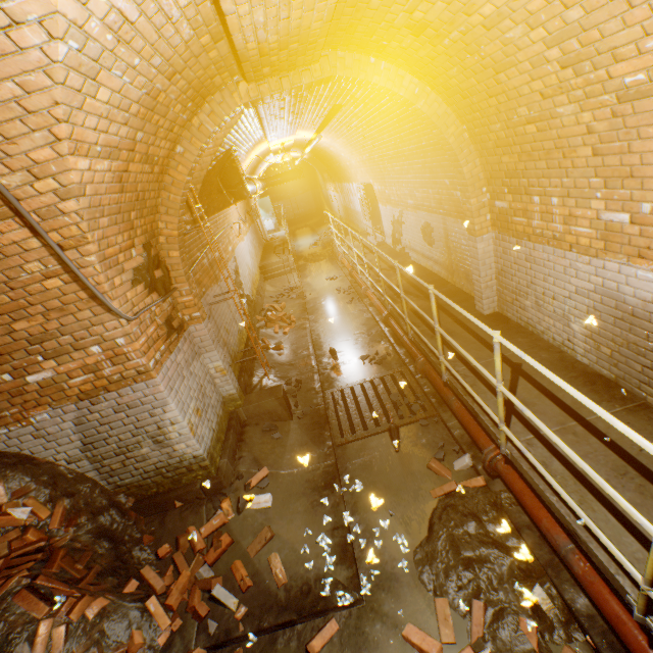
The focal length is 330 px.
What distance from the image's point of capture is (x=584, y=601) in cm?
264

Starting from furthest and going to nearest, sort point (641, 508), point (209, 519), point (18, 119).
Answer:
1. point (209, 519)
2. point (641, 508)
3. point (18, 119)

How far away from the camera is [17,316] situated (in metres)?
2.93

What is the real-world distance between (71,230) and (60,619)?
3.28 m

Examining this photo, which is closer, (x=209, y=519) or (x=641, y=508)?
(x=641, y=508)

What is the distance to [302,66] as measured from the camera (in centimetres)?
354

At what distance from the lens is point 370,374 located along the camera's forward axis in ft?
20.8

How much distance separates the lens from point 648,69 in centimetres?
200

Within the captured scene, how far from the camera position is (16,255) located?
2541 mm

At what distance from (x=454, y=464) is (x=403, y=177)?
231 inches

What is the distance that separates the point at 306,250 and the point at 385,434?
47.5 ft

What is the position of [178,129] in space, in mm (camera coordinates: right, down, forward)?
(-1583, -2105, 3480)

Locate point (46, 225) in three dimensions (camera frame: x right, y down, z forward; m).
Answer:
(-2.07, -0.74, 2.41)

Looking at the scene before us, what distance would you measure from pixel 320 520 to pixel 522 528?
212 cm

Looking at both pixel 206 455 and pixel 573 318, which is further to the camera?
pixel 206 455

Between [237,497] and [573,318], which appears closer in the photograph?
[573,318]

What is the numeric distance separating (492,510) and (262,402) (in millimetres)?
3431

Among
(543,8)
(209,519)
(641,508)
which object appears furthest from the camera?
(209,519)

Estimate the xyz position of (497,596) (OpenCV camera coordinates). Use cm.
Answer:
(150, 237, 286)

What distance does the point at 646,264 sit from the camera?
2666mm

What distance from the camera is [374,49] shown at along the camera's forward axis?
345 cm

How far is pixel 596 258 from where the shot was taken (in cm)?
311

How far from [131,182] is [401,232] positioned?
6.92 metres
